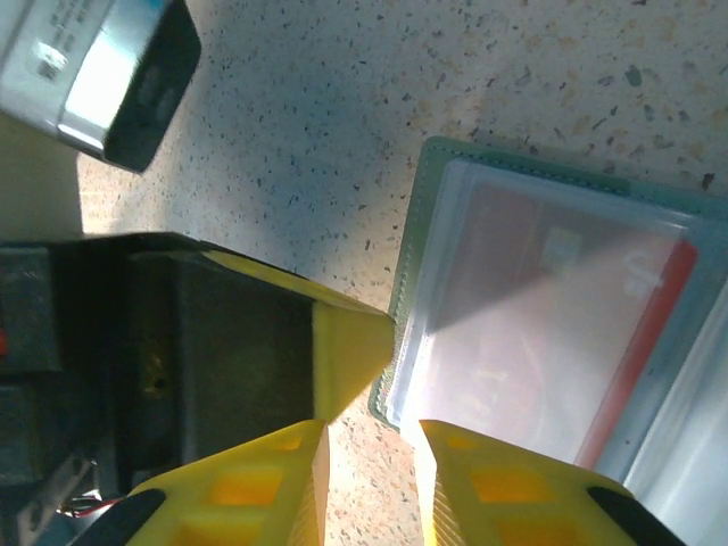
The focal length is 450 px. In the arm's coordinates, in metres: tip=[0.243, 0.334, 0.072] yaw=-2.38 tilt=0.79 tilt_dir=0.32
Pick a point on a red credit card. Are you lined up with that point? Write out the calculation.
Red credit card: at (651, 330)
Going straight down, the gripper lands at: (485, 378)
Gap right in the image ~ 0.039 m
Gap up in the image ~ 0.021 m
Image right, in the arm's axes = (cos(yaw), sin(yaw)) = (cos(-2.38), sin(-2.38)) = (-0.724, -0.690)
Image up, in the arm's axes = (-sin(yaw), cos(yaw)) = (0.690, -0.724)
Move = gap right * image right + gap up * image up = 0.039 * (-0.724, -0.690) + 0.021 * (0.690, -0.724) = (-0.014, -0.042) m
Target = tip + move = (0.243, 0.334) + (-0.014, -0.042) = (0.229, 0.292) m
Length of the move = sqrt((-0.014)**2 + (-0.042)**2) = 0.044 m
Lined up (within 0.02 m)? 0.044 >= 0.02, so no
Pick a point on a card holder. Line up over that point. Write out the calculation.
Card holder: at (535, 340)
Going straight down, the gripper lands at: (485, 378)
Gap right in the image ~ 0.014 m
Gap up in the image ~ 0.013 m
Image right, in the arm's axes = (cos(yaw), sin(yaw)) = (cos(-2.38), sin(-2.38)) = (-0.724, -0.690)
Image up, in the arm's axes = (-sin(yaw), cos(yaw)) = (0.690, -0.724)
Move = gap right * image right + gap up * image up = 0.014 * (-0.724, -0.690) + 0.013 * (0.690, -0.724) = (-0.001, -0.019) m
Target = tip + move = (0.243, 0.334) + (-0.001, -0.019) = (0.242, 0.315) m
Length of the move = sqrt((-0.001)**2 + (-0.019)**2) = 0.019 m
Lined up before the move (within 0.02 m)? 0.019 < 0.02, so yes
